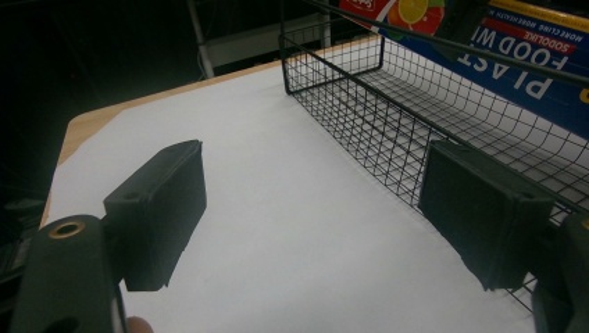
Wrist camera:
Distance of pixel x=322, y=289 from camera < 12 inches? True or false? True
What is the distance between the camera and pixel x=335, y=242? 8.2 inches
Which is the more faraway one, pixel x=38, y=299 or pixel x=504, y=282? Pixel x=504, y=282
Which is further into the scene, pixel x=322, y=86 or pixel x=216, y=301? Pixel x=322, y=86
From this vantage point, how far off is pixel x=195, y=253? 8.4 inches
